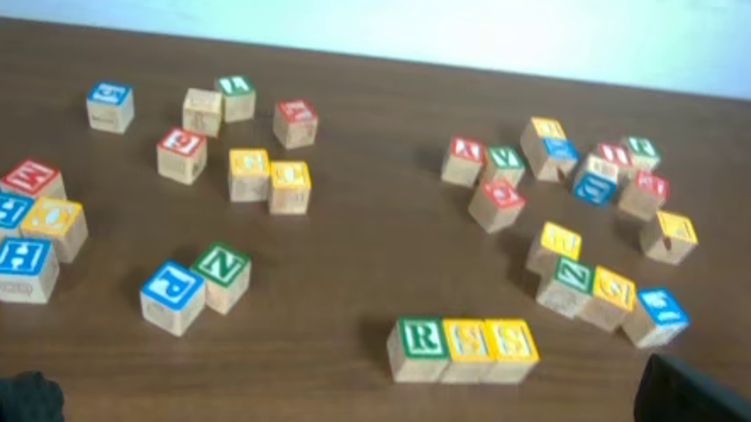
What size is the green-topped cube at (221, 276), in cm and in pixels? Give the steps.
Actual size ≈ 3.8 cm
Edges: (198, 259), (242, 292)
Size in the image = √((242 - 198)² + (292 - 259)²) = 55 px
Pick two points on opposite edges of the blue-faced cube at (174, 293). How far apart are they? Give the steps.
Actual size ≈ 3.9 cm
Edges: (158, 324), (188, 269)
Size in the image = √((188 - 158)² + (324 - 269)²) = 63 px
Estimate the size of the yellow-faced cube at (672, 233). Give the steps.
Actual size ≈ 4.7 cm
Edges: (650, 256), (687, 219)
Size in the image = √((687 - 650)² + (256 - 219)²) = 52 px
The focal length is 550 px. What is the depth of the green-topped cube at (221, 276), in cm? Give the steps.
Depth = focal length × actual size / size in the image = 550 × 3.8 / 55 = 38.0 cm
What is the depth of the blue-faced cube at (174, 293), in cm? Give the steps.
Depth = focal length × actual size / size in the image = 550 × 3.9 / 63 = 34.0 cm
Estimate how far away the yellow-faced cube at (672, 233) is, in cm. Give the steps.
Depth = focal length × actual size / size in the image = 550 × 4.7 / 52 = 49.7 cm
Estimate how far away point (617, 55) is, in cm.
69.0
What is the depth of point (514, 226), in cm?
48.8
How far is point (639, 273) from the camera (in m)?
0.47
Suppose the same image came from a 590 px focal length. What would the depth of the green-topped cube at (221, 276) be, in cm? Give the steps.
Depth = focal length × actual size / size in the image = 590 × 3.8 / 55 = 40.8 cm
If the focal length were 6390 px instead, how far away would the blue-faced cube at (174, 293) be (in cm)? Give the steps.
Depth = focal length × actual size / size in the image = 6390 × 3.9 / 63 = 395.6 cm
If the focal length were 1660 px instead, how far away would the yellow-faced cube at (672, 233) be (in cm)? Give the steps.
Depth = focal length × actual size / size in the image = 1660 × 4.7 / 52 = 150.0 cm
